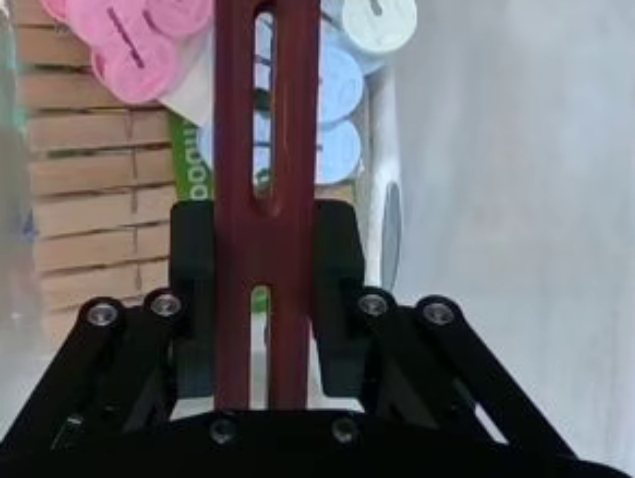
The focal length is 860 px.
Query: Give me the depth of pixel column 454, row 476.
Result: It's roughly 4.8 in from the lens.
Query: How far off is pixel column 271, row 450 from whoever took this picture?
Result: I'd say 4.8 in.
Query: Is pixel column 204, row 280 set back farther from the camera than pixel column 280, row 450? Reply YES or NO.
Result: YES.
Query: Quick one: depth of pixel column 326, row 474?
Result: That's 4.7 in.
